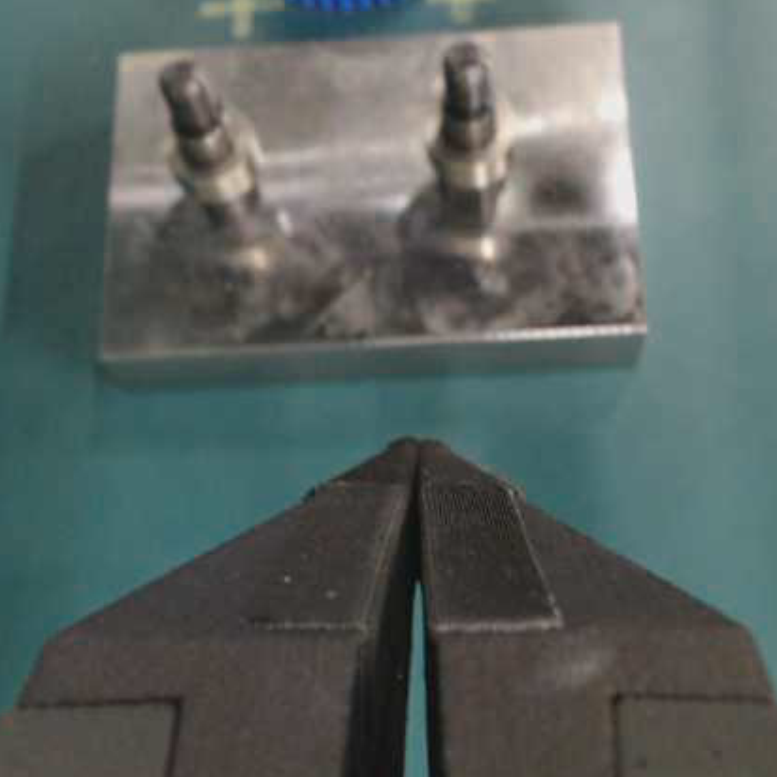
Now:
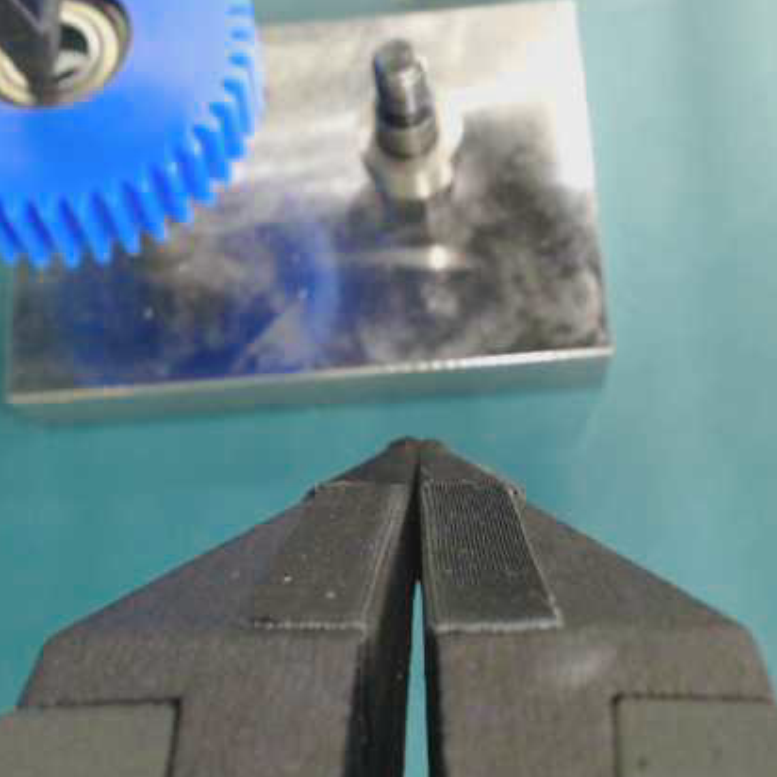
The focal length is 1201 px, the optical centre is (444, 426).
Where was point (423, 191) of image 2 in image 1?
[480, 181]
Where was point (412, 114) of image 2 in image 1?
[474, 109]
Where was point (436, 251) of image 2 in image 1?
[490, 237]
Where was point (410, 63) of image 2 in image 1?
[476, 61]
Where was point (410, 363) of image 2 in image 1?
[463, 333]
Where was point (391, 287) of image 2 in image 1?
[448, 267]
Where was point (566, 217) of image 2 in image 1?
[608, 211]
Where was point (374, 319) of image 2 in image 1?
[432, 295]
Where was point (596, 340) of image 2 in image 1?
[633, 318]
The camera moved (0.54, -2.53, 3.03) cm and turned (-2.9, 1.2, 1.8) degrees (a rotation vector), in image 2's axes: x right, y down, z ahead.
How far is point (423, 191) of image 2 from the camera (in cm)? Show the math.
Match in image 1: (480, 181)
Lens distortion: small
With the camera's turn undone = (480, 181) rotated by (2.9, -1.2, -1.8) degrees = (446, 116)
Parallax in y = 116 - 191 = -75 px
Pixels from centre = 116 - 426 = -310 px
Depth = (focal length * move down - pixels from centre * move ahead) / parallax = (1201 * (-2.53) - (-310) * 3.03) / (-75) = (-3038.53 - (-939.3)) / (-75) = -2099.23 / (-75) = 28.0 cm
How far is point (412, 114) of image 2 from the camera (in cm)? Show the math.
Match in image 1: (474, 109)
Lens distortion: small
With the camera's turn undone = (474, 109) rotated by (2.9, -1.2, -1.8) degrees = (438, 43)
Parallax in y = 43 - 114 = -71 px
Pixels from centre = 43 - 426 = -383 px
Depth = (focal length * move down - pixels from centre * move ahead) / parallax = (1201 * (-2.53) - (-383) * 3.03) / (-71) = (-3038.53 - (-1160.49)) / (-71) = -1878.04 / (-71) = 26.5 cm
